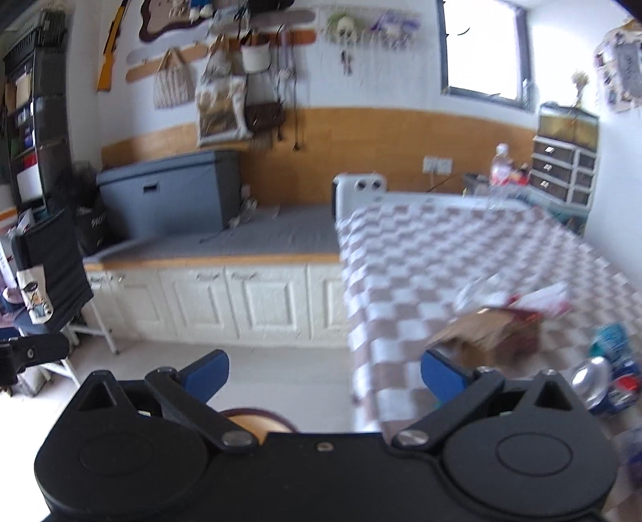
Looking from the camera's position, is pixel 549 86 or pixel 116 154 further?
pixel 116 154

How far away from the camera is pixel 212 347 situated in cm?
139.5

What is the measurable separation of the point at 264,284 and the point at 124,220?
2.841 ft

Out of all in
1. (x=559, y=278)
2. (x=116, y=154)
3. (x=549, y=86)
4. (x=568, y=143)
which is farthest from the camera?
(x=116, y=154)

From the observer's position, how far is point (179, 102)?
1.307 m

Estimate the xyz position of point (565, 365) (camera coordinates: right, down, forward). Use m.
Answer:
(0.307, 0.111, 0.283)

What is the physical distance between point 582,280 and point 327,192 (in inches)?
53.04

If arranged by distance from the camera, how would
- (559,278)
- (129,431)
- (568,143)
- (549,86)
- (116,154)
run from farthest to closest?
1. (116,154)
2. (549,86)
3. (568,143)
4. (559,278)
5. (129,431)

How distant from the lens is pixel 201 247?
1203 mm

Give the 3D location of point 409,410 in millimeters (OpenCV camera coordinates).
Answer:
(79, 128, 264)

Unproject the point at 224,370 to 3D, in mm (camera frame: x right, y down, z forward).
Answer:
(-45, 39, 120)

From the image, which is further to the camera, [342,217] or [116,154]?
[116,154]

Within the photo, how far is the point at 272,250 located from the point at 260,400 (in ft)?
2.003

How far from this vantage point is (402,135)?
1438 millimetres

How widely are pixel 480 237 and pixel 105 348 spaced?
1.861 metres

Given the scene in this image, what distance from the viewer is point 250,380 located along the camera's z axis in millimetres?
1225

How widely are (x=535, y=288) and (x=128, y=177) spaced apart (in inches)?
63.85

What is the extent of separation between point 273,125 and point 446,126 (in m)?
0.931

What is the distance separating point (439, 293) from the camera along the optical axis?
443mm

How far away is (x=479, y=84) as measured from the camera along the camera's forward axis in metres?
1.323

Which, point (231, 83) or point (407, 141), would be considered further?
point (407, 141)

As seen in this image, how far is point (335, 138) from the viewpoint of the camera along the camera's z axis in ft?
4.770

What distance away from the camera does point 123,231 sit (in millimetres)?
1315
